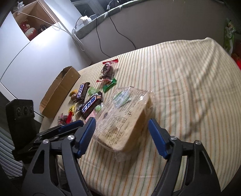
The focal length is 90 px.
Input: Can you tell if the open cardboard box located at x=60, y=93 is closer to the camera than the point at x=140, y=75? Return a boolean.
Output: false
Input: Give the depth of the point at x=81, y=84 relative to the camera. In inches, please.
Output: 12.0 in
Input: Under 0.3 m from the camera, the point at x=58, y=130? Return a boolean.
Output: true
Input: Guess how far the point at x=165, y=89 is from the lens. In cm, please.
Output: 17.6 cm
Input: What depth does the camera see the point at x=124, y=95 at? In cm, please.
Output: 16.3 cm
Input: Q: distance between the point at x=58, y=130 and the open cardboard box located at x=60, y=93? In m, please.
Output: 0.237 m
